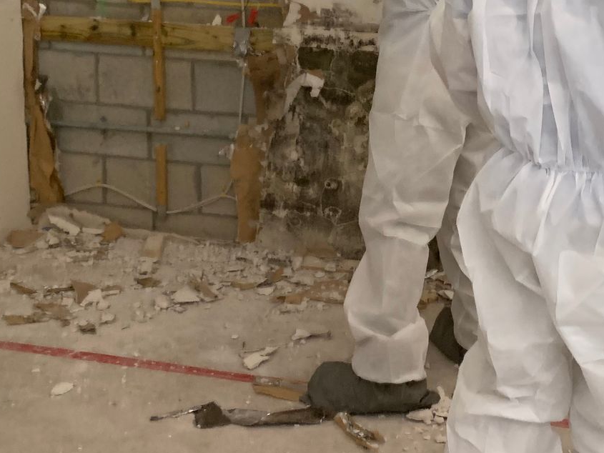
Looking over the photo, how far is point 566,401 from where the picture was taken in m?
1.68

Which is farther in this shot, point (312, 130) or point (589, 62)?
point (312, 130)

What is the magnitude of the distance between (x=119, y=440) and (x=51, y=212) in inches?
59.5

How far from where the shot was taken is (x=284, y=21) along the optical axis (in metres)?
3.14

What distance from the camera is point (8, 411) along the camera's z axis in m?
2.51

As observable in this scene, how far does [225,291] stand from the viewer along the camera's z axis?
3145 mm

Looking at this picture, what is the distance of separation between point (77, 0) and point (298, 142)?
980mm

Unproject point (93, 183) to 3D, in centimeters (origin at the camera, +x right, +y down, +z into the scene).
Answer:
(-77, -17, 367)

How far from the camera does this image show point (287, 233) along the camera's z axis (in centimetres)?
339

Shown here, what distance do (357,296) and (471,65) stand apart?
3.00 feet

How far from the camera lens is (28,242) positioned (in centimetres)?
352

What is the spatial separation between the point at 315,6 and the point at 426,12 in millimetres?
937

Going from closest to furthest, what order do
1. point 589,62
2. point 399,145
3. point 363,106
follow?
point 589,62, point 399,145, point 363,106

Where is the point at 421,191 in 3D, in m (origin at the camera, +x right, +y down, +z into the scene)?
(0.29, -0.08, 2.25)

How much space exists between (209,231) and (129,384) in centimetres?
103

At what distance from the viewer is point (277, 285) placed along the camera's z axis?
3.16m

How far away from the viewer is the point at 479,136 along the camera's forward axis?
226 cm

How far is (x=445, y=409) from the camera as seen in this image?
7.83 feet

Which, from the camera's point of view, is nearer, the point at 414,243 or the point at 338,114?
the point at 414,243

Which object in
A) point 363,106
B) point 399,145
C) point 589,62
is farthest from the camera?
point 363,106

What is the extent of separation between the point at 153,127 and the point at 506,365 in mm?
2161

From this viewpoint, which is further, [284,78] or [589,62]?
[284,78]

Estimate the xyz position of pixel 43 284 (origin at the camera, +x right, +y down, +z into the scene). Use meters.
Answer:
(-0.82, 0.18, 3.21)
